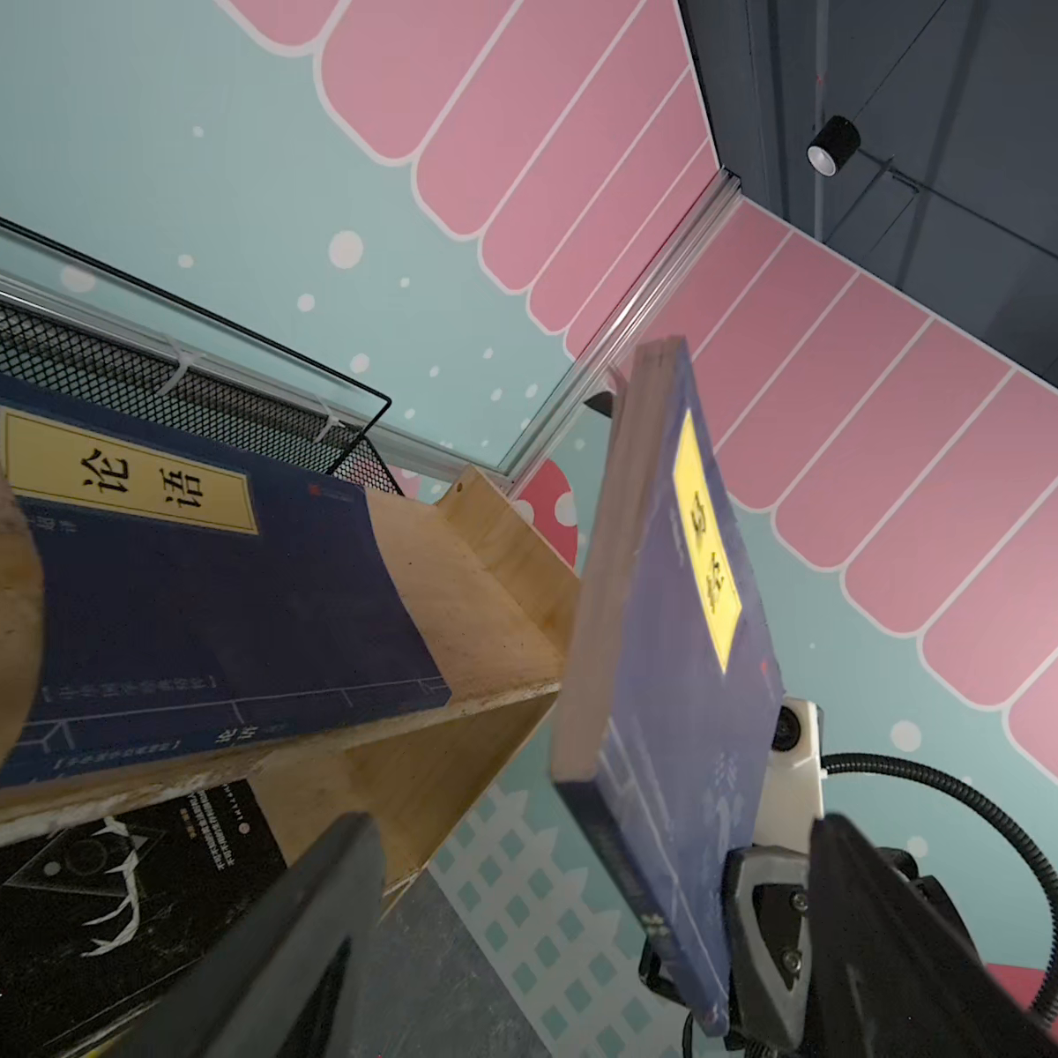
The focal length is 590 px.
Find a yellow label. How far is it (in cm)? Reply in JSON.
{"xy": [70, 465], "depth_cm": 20.8}
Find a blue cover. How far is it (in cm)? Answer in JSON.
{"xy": [218, 637], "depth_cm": 21.6}
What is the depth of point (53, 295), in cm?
36.2
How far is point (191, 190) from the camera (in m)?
0.396
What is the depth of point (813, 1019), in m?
0.229
